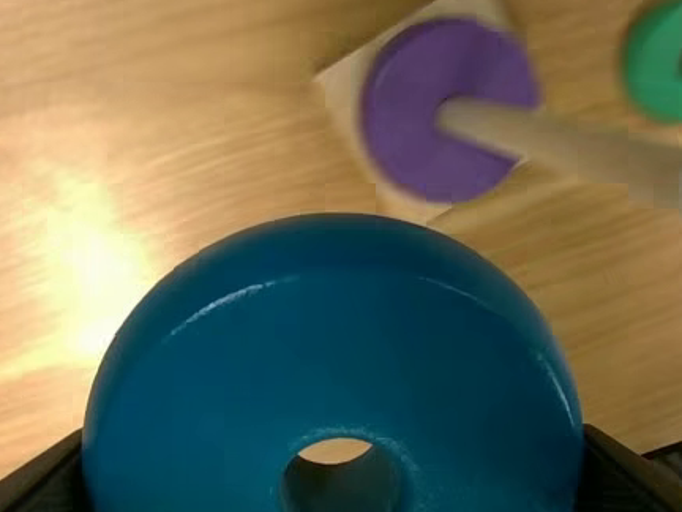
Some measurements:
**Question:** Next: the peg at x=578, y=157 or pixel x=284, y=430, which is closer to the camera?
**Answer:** pixel x=284, y=430

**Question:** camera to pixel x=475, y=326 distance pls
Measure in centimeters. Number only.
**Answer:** 7.2

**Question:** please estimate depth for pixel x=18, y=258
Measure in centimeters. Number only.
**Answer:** 28.7

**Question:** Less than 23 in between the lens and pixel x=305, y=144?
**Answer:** Yes.

